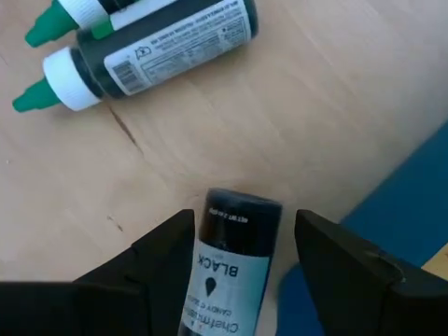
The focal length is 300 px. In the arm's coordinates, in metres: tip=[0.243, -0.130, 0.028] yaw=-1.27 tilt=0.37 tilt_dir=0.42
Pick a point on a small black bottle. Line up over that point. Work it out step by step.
Small black bottle: at (232, 266)
Where the gripper would land: (243, 221)
Gap right in the picture: about -0.005 m
Gap up in the picture: about -0.017 m
Picture right, in the arm's axes = (cos(yaw), sin(yaw)) = (cos(-1.27), sin(-1.27)) = (0.296, -0.955)
Picture up, in the arm's axes = (-sin(yaw), cos(yaw)) = (0.955, 0.296)
Move = gap right * picture right + gap up * picture up = -0.005 * (0.296, -0.955) + (-0.017) * (0.955, 0.296) = (-0.018, 0.000) m
New position = tip + move = (0.243, -0.130) + (-0.018, 0.000) = (0.225, -0.130) m
Distance to move = sqrt((-0.018)^2 + 0.000^2) = 0.018 m
Lined up before the move (within 0.02 m)? 0.018 < 0.02, so yes
